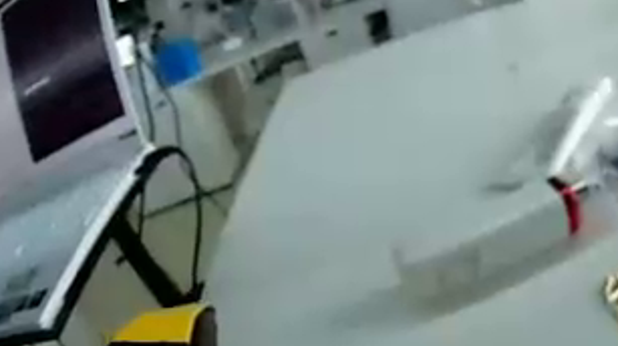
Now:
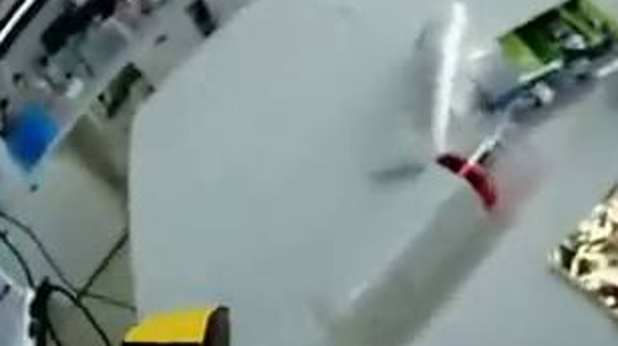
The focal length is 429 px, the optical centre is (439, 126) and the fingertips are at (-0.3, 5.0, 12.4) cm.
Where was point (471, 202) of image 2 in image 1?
[559, 221]
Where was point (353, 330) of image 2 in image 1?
[421, 278]
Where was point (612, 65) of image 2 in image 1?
out of view
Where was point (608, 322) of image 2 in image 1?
out of view
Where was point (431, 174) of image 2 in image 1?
[535, 186]
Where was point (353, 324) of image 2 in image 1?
[422, 273]
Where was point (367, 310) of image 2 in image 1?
[437, 267]
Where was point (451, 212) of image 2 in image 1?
[537, 221]
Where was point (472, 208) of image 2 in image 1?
[557, 226]
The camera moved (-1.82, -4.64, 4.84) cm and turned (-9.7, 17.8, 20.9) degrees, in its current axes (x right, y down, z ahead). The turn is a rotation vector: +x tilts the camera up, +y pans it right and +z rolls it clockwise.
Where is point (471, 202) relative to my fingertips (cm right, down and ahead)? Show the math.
In image 1: (559, 221)
Lens distortion: small
With the camera's turn undone = (559, 221) rotated by (9.7, -17.8, -20.9) degrees = (436, 123)
Parallax in y = 123 - 202 = -79 px
Pixels from centre = 123 - 126 = -3 px
Depth = (focal length * move down - pixels from centre * move ahead) / parallax = (429 * (-4.64) - (-3) * 4.84) / (-79) = (-1990.56 - (-14.52)) / (-79) = -1976.04 / (-79) = 25.0 cm
Right of the camera = (x - centre x) * depth / focal length = (471 - 439) * 25.0 / 429 = 1.9 cm
Down from the camera = (y - centre y) * depth / focal length = (202 - 126) * 25.0 / 429 = 4.4 cm
From the fingertips = (right, down, depth) - fingertips = (1.9, 4.4, 25.0) - (-0.3, 5.0, 12.4) = (2.2, -0.6, 12.6) cm
Between the fingers? no
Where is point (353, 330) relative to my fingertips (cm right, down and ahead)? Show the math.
In image 1: (421, 278)
Lens distortion: too large to triangulate
Depth ≈ 22.6 cm
Right of the camera ≈ -5.0 cm
Down from the camera ≈ 11.9 cm
From the fingertips = (right, down, depth) - fingertips = (-5.0, 11.9, 22.6) - (-0.3, 5.0, 12.4) = (-4.7, 6.9, 10.2) cm
Between the fingers? no
